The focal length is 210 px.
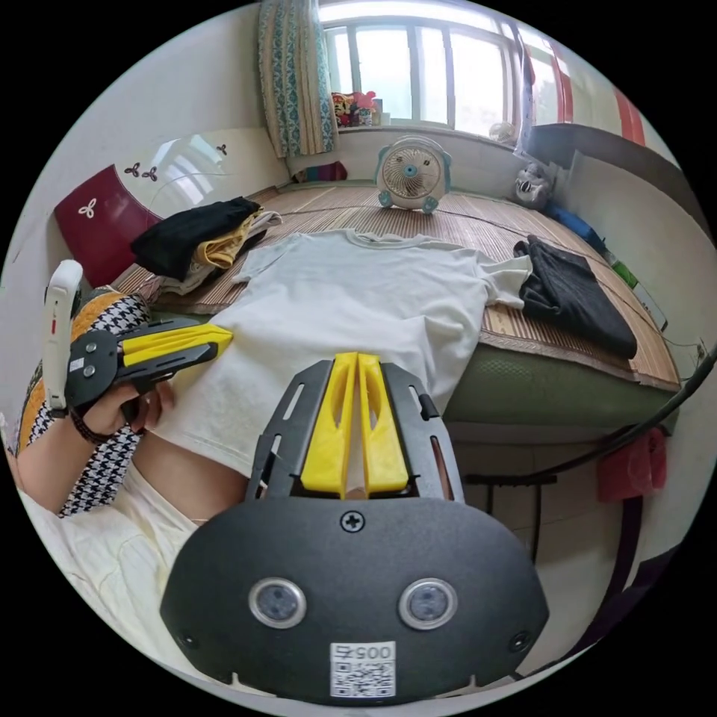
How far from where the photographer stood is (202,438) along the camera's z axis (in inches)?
6.72

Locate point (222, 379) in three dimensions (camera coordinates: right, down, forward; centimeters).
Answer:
(-15.3, 2.1, 20.0)

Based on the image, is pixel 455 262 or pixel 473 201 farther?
pixel 473 201

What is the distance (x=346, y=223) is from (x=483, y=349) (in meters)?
0.581

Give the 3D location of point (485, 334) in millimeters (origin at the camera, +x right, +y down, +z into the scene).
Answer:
(200, -43, 302)

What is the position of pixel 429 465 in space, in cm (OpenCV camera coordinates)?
(2.3, 3.5, 6.3)

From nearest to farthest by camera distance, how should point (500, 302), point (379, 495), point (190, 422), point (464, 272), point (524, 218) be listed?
point (379, 495), point (190, 422), point (500, 302), point (464, 272), point (524, 218)

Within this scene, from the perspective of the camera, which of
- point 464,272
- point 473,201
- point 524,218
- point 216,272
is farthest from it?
point 473,201

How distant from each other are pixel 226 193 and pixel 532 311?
1562 mm

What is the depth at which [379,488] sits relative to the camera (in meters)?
0.059

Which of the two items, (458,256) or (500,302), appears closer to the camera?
(500,302)

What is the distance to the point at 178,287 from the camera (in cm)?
40.8

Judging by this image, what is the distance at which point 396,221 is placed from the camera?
0.608m

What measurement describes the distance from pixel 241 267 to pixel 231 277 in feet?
0.174

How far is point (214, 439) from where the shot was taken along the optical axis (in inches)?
6.78

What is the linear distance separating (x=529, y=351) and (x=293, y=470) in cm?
36.9

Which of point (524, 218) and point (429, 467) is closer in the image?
point (429, 467)

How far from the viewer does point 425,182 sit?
0.599m

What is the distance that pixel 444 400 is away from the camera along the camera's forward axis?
27.6cm

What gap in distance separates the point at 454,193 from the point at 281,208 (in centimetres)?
109.9

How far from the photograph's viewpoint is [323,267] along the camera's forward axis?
43.8 cm

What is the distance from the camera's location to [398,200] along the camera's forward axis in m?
0.671

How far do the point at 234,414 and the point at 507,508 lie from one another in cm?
82.8
